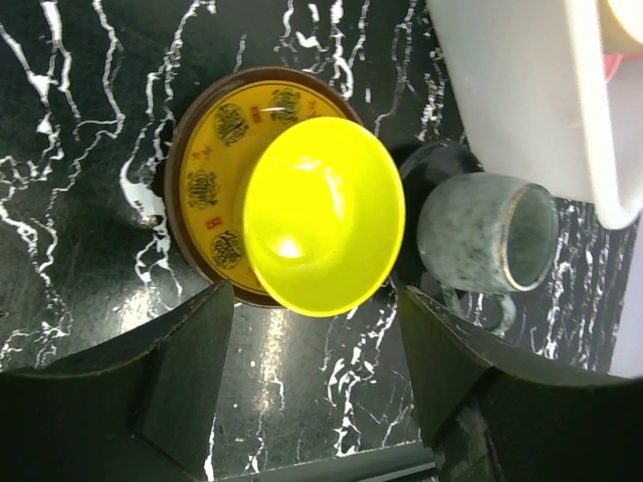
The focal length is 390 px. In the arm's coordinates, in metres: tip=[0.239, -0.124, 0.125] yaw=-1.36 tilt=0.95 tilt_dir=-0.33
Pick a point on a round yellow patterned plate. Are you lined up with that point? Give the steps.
Round yellow patterned plate: at (226, 130)
Where the gripper would land if lowered straight down: (250, 273)
Gap right in the image ≈ 0.008 m, ignoring height (the point only appears left of the landing spot because of the viewpoint)
Gap up in the image ≈ 0.078 m
Image right, in the arm's axes = (cos(yaw), sin(yaw)) = (cos(-1.36), sin(-1.36)) = (0.209, -0.978)
Image up, in the arm's axes = (-sin(yaw), cos(yaw)) = (0.978, 0.209)
Move = gap right · image right + gap up · image up = 0.008 · (0.209, -0.978) + 0.078 · (0.978, 0.209) = (0.078, 0.008) m
New position = tip + move = (0.239, -0.124) + (0.078, 0.008) = (0.317, -0.116) m
Length of the move = √(0.078² + 0.008²) = 0.078 m
Lined up (within 0.02 m)? 0.078 ≥ 0.02, so no
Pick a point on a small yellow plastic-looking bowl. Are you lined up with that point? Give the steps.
Small yellow plastic-looking bowl: at (325, 203)
Where the gripper would land if lowered straight down: (250, 273)
Gap right in the image ≈ 0.075 m
Gap up in the image ≈ 0.035 m
Image right, in the arm's axes = (cos(yaw), sin(yaw)) = (cos(-1.36), sin(-1.36)) = (0.209, -0.978)
Image up, in the arm's axes = (-sin(yaw), cos(yaw)) = (0.978, 0.209)
Move = gap right · image right + gap up · image up = 0.075 · (0.209, -0.978) + 0.035 · (0.978, 0.209) = (0.050, -0.066) m
New position = tip + move = (0.239, -0.124) + (0.050, -0.066) = (0.289, -0.190) m
Length of the move = √(0.050² + (-0.066)²) = 0.083 m
Lined up (within 0.02 m)? 0.083 ≥ 0.02, so no
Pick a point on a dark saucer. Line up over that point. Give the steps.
Dark saucer: at (438, 161)
Where the gripper would land if lowered straight down: (250, 273)
Gap right in the image ≈ 0.190 m
Gap up in the image ≈ 0.073 m
Image right, in the arm's axes = (cos(yaw), sin(yaw)) = (cos(-1.36), sin(-1.36)) = (0.209, -0.978)
Image up, in the arm's axes = (-sin(yaw), cos(yaw)) = (0.978, 0.209)
Move = gap right · image right + gap up · image up = 0.190 · (0.209, -0.978) + 0.073 · (0.978, 0.209) = (0.111, -0.171) m
New position = tip + move = (0.239, -0.124) + (0.111, -0.171) = (0.350, -0.295) m
Length of the move = √(0.111² + (-0.171)²) = 0.204 m
Already lined up (within 0.02 m)? 0.204 ≥ 0.02, so no
